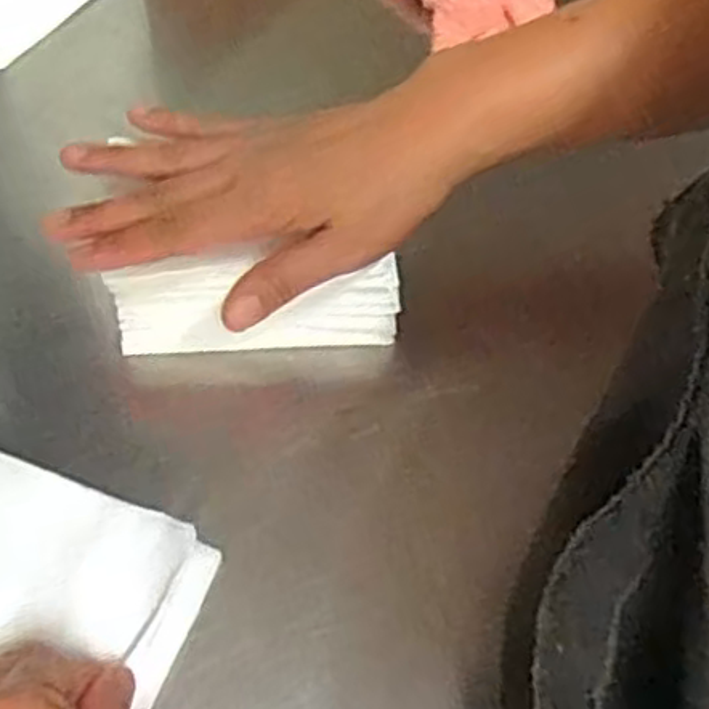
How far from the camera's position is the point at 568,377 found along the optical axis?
540 mm

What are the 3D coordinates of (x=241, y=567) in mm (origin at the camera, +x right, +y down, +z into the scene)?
(-48, 85, 406)

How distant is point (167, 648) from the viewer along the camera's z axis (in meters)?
0.387

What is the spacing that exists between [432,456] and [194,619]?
121 mm

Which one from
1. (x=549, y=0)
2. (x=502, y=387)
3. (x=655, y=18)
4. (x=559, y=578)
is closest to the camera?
(x=559, y=578)

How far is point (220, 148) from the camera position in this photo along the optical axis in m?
0.410

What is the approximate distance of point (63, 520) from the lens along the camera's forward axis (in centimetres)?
40.6

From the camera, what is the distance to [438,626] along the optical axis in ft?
1.307

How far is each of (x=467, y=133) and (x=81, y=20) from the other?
0.332 metres

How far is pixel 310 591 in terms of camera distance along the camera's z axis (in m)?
0.404

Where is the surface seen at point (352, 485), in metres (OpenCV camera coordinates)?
(-0.002, 0.054, 0.423)

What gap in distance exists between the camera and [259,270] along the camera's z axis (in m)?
0.389

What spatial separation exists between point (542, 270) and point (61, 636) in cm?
31.9

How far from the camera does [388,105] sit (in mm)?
397

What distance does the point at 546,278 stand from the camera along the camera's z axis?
0.553 meters

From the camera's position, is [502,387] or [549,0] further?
[549,0]

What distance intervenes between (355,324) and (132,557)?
0.468 ft

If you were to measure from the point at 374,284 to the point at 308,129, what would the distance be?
80mm

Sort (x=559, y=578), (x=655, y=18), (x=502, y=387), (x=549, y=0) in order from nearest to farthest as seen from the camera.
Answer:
(x=559, y=578) → (x=655, y=18) → (x=502, y=387) → (x=549, y=0)

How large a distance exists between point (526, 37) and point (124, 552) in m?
0.270

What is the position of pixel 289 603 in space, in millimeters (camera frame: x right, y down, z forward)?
(-27, 98, 401)

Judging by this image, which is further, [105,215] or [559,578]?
[105,215]

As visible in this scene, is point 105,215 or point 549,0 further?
point 549,0
